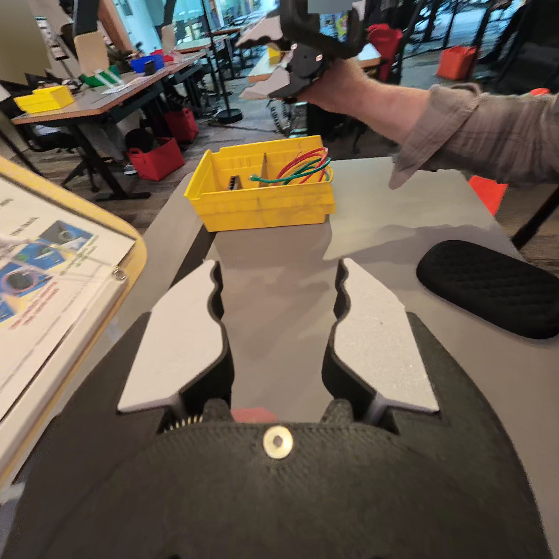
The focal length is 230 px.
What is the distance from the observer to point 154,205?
6.903 feet

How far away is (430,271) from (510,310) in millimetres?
107

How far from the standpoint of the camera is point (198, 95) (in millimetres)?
3479

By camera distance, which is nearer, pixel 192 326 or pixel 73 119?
pixel 192 326

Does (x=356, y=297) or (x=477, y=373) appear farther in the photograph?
(x=477, y=373)

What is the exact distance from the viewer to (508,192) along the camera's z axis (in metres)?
1.636

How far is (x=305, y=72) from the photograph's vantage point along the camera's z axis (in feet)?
1.064

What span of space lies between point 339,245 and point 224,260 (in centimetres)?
23.2

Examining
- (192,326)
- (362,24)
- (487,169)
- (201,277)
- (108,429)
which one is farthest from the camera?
(487,169)

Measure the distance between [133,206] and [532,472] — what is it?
262.2 centimetres

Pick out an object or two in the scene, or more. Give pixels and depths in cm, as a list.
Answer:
- grey table [393, 217]: 49.4 cm
- yellow bin [263, 208]: 48.1 cm
- orange cone [487, 190]: 120.5 cm

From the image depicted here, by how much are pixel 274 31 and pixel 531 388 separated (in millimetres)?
568

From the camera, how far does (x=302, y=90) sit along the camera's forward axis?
34.6 cm

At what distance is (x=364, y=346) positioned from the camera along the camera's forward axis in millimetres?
75

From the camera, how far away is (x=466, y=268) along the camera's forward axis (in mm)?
368

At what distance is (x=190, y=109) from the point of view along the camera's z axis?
3.044 metres

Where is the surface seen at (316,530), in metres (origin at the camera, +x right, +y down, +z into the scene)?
(0.006, 0.041, 0.038)

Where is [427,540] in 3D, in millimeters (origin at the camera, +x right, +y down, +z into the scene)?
(24, 42, 38)
